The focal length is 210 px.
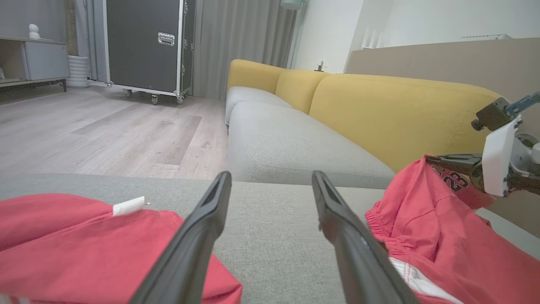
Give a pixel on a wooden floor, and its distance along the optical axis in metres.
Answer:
(105, 134), 1.333 metres

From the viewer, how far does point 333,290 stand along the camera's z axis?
0.204 meters

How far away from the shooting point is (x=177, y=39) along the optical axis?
2064 mm

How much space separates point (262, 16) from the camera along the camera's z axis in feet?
10.113

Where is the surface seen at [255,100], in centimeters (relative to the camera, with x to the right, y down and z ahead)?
(-11.4, -48.8, 164.0)

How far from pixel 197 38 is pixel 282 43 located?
1309 mm

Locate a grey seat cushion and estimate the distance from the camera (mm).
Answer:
(295, 148), 675 mm

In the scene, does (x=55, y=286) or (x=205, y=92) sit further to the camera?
(x=205, y=92)

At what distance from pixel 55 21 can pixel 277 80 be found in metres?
2.601

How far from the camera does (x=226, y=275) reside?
0.174m

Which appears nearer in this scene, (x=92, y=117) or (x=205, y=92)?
(x=92, y=117)

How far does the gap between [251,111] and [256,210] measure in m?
0.897

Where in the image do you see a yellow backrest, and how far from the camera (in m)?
(400,114), 0.806 m

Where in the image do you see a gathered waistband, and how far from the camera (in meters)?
[376,219], 0.315 meters

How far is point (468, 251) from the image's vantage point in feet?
0.762

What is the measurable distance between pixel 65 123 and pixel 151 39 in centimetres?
117.0

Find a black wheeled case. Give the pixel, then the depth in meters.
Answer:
(143,42), 2.011 meters

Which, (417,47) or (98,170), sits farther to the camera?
(417,47)

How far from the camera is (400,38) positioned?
154.3 cm

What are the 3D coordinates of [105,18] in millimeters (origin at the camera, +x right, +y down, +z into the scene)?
(-1555, -1352, 1851)

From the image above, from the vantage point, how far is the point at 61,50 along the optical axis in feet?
6.184

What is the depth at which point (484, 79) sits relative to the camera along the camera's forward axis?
79.4 cm
